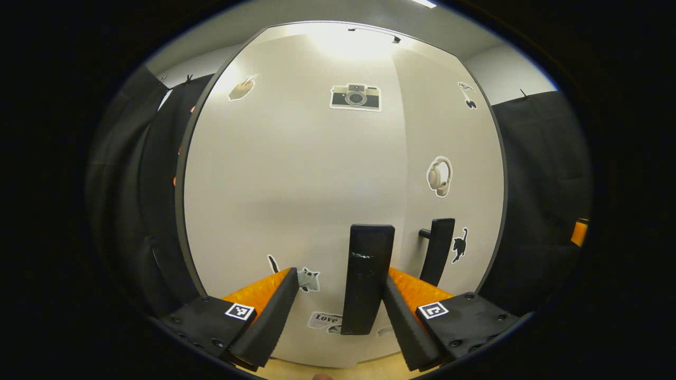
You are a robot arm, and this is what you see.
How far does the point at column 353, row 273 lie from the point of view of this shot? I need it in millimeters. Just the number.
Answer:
118
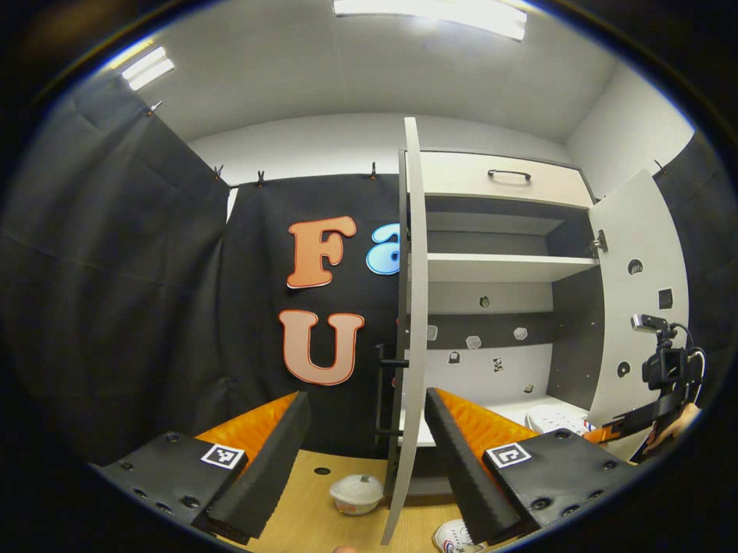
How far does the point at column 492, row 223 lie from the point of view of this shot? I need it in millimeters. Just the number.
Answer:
655
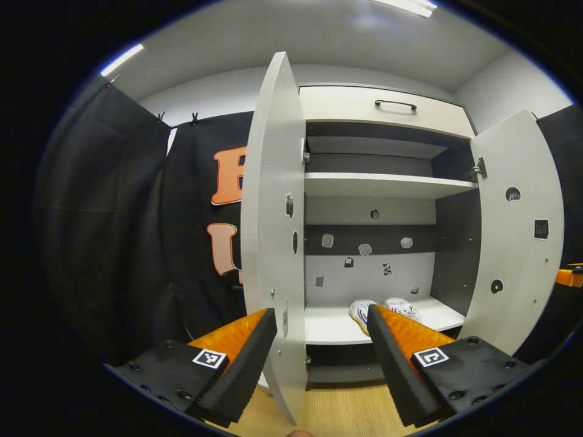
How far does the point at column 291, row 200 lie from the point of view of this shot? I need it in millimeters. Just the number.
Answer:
297
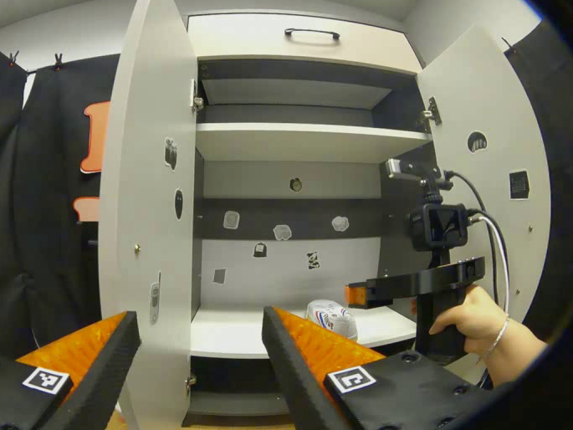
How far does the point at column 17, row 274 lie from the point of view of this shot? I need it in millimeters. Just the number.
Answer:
574
